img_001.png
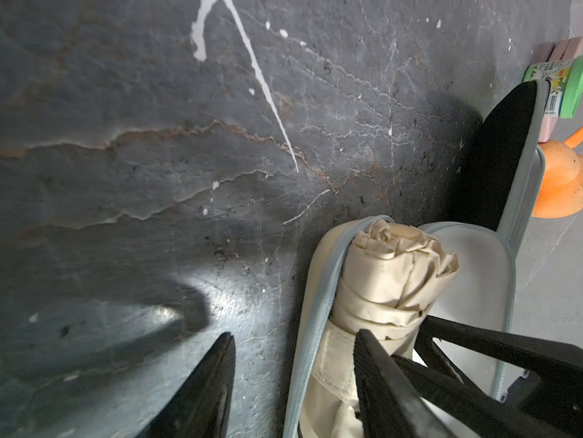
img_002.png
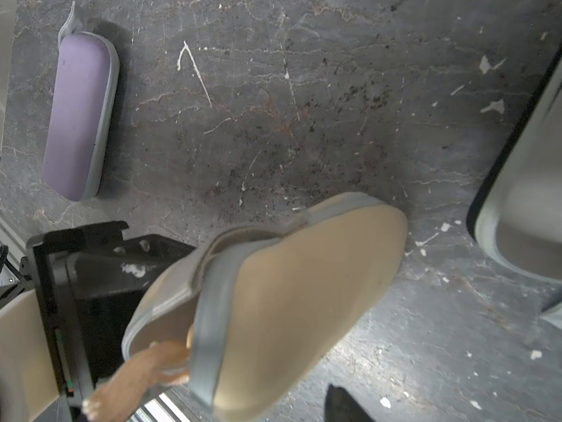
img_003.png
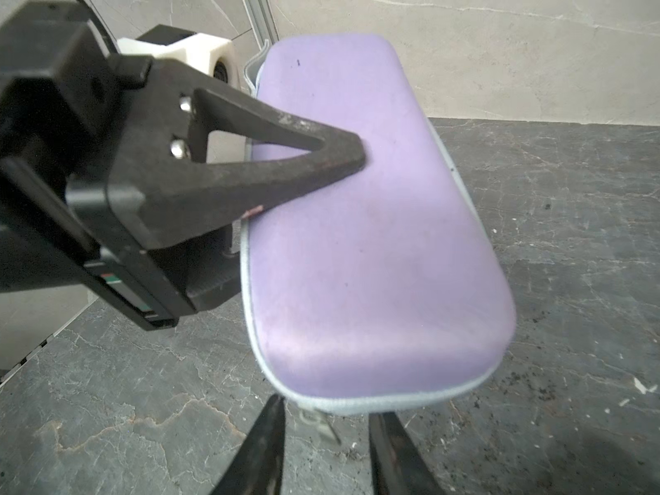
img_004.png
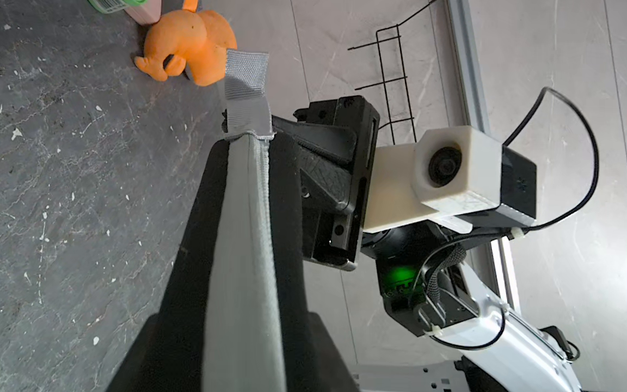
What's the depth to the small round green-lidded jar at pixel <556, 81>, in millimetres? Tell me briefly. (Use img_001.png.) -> Looks like 288 millimeters.
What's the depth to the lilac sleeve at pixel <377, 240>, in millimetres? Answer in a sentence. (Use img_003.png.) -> The camera is 90 millimeters from the lilac sleeve at pixel <377, 240>.
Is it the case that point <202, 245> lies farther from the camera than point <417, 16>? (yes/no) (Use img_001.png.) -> No.
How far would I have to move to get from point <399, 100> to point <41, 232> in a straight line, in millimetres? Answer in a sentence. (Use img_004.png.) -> That's roughly 659 millimeters.
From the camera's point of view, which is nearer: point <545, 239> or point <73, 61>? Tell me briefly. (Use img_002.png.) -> Going with point <545, 239>.
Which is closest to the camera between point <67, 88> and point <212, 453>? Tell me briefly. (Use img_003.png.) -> Going with point <67, 88>.
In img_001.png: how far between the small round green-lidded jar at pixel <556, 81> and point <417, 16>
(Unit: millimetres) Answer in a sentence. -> The distance is about 294 millimeters.
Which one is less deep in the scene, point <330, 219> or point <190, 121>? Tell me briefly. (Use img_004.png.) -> Looks like point <330, 219>.
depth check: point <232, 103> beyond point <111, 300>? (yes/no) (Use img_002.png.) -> Yes.
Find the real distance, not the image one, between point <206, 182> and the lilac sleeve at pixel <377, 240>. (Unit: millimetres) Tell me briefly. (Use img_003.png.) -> 53 millimeters or so.
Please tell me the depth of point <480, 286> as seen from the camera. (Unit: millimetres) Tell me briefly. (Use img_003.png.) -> Looks like 79 millimeters.
